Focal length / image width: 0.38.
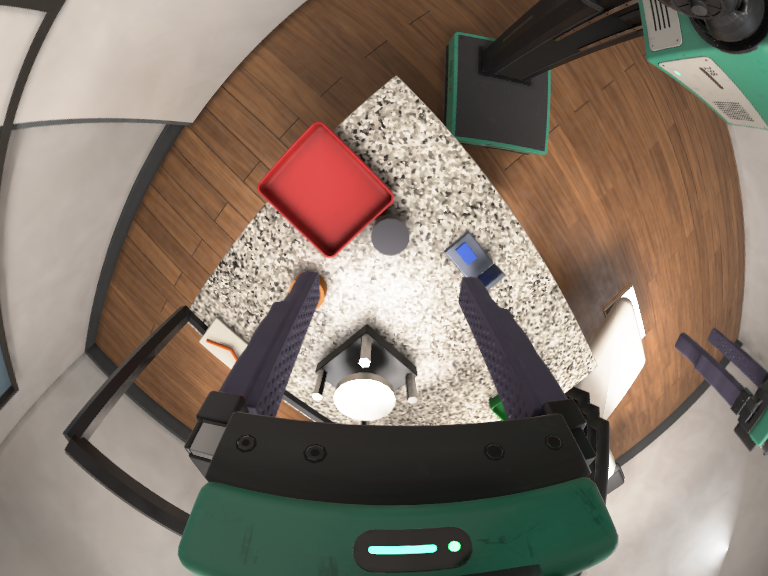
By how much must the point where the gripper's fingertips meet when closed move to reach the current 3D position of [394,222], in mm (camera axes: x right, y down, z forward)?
(9, -79, 186)

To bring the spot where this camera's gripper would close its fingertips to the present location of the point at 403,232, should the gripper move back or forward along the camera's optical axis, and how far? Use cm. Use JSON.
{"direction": "forward", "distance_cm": 19.1}

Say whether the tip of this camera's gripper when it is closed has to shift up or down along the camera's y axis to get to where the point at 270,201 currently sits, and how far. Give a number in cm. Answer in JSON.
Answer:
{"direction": "up", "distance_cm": 11.0}

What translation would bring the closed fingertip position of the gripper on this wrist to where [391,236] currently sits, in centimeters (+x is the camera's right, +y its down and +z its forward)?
(0.6, -6.3, 19.3)

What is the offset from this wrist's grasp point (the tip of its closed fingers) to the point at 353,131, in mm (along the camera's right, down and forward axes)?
(-42, -197, 167)

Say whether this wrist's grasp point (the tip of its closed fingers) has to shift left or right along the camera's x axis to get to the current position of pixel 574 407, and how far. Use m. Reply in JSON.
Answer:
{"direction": "right", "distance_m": 0.054}

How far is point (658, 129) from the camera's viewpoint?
102.1 cm

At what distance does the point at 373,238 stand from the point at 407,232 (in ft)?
0.140

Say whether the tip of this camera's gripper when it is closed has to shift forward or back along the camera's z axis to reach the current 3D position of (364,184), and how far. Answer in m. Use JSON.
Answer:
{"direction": "forward", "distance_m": 0.193}

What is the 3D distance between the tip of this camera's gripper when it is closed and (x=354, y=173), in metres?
0.241

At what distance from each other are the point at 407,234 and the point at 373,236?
42 millimetres

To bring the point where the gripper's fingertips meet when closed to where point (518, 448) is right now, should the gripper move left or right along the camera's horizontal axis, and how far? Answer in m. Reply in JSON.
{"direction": "right", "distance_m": 0.025}

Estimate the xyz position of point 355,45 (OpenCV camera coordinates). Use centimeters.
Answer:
(-12.2, -103.7, 96.2)

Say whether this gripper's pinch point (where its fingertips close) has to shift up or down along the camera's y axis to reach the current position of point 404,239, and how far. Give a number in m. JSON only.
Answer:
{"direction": "up", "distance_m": 0.060}

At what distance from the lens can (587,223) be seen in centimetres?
128.9

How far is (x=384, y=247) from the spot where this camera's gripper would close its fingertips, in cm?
20.5

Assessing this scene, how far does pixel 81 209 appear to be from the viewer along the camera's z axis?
76.4cm

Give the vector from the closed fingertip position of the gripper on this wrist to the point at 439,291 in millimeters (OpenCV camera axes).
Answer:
(78, 6, 260)

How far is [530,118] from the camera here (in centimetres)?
88.5

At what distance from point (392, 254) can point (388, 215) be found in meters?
0.051
